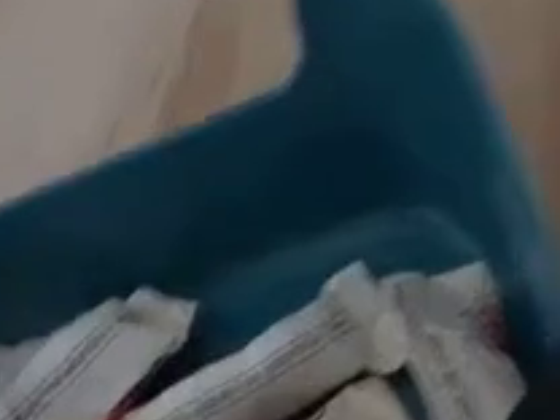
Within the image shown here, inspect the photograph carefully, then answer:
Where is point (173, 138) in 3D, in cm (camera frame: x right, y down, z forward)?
(-2.3, -1.7, 21.7)

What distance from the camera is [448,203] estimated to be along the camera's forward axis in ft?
0.71

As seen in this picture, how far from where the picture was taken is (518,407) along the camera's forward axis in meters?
0.08

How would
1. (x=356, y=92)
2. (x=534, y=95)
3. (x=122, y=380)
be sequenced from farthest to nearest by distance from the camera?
(x=534, y=95) → (x=122, y=380) → (x=356, y=92)

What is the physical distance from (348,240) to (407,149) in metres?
0.03

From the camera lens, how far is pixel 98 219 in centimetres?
23.0

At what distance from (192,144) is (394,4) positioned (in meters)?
0.06

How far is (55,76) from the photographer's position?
34.0cm

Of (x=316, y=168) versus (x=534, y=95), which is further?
(x=534, y=95)

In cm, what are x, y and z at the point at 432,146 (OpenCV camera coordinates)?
(3.6, -1.5, 20.6)

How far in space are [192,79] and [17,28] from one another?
9.3cm

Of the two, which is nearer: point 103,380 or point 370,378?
point 370,378

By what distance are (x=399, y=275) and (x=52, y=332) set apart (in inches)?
3.81

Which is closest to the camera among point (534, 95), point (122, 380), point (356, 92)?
point (356, 92)

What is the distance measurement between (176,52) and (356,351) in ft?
0.51

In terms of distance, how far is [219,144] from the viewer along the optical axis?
0.714 feet

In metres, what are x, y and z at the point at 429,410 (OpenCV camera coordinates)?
(0.033, 0.044, 0.191)

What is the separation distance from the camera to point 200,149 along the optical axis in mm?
219

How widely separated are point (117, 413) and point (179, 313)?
27 millimetres

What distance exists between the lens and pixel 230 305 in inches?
9.34

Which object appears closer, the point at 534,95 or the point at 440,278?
the point at 440,278

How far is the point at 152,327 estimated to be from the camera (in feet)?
0.76

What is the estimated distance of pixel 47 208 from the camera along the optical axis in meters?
0.23
